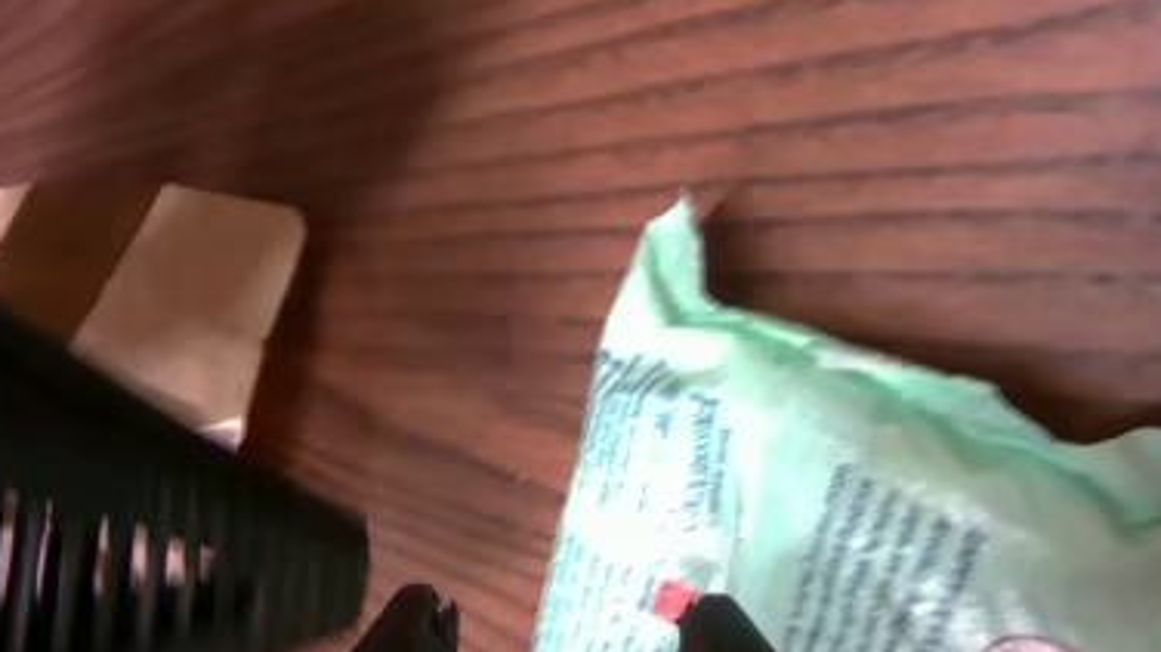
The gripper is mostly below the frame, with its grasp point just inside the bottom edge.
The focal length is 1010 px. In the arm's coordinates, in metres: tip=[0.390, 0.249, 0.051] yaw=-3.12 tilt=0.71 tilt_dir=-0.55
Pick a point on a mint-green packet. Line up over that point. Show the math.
Mint-green packet: at (971, 567)
Going straight down, the gripper lands at: (759, 546)
Gap right in the image ≈ 0.024 m
Gap up in the image ≈ 0.002 m
Image right, in the arm's axes = (cos(yaw), sin(yaw)) = (cos(-3.12), sin(-3.12)) = (-1.000, -0.022)
Image up, in the arm's axes = (-sin(yaw), cos(yaw)) = (0.022, -1.000)
Move = gap right · image right + gap up · image up = 0.024 · (-1.000, -0.022) + 0.002 · (0.022, -1.000) = (-0.024, -0.003) m
Goal = tip + move = (0.390, 0.249) + (-0.024, -0.003) = (0.366, 0.246) m
Length of the move = √((-0.024)² + (-0.003)²) = 0.024 m
Already lined up (within 0.02 m)? 0.024 ≥ 0.02, so no
